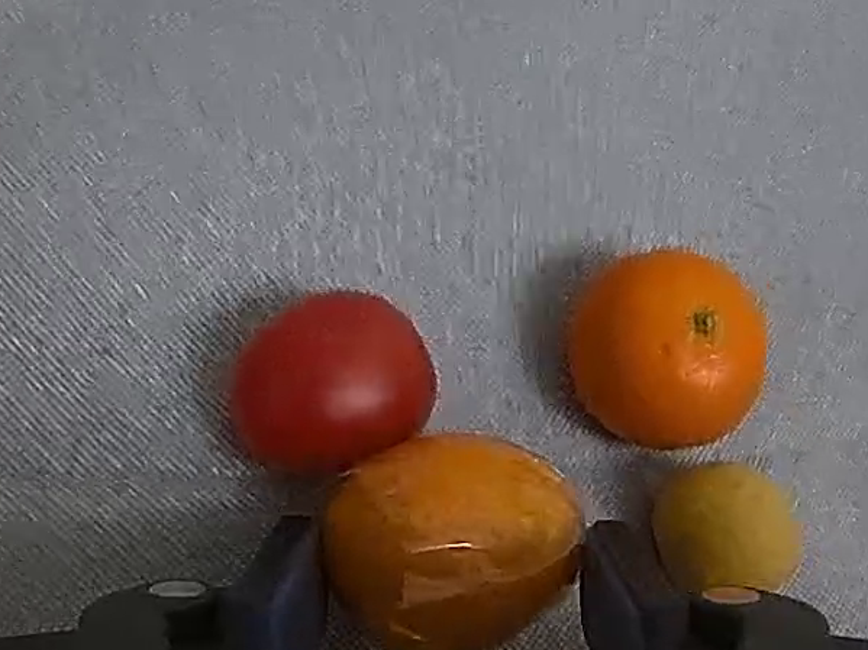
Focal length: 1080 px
If this photo is mirrored horizontally, which side of the red tomato at (331,385) will the orange at (670,339) be on, right or left?
1) left
2) right
Answer: 1) left
To widen the gap between the red tomato at (331,385) and the orange at (670,339) by nudging only the orange at (670,339), which side of the orange at (670,339) do you touch, left or right, in the camera's view?
1) left
2) right
Answer: 1) left
